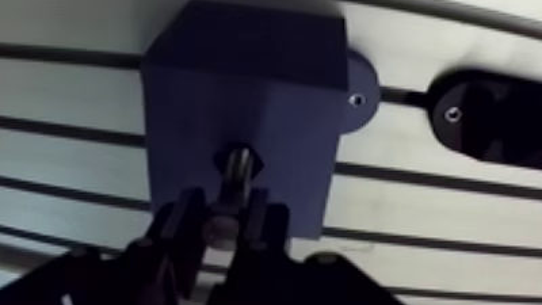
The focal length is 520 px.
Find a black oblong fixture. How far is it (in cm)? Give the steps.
Position in the image: (507, 119)
Edges: (508, 165), (523, 79)
Apparent span = sqrt((523 - 508)**2 + (165 - 79)**2) = 87 px
Physical span ~ 4.4 cm
Distance from the camera = focal length * physical span / apparent span = 520 * 4.4 / 87 = 26.3 cm
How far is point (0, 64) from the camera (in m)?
0.252
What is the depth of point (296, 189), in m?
0.207
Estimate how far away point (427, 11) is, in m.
0.237
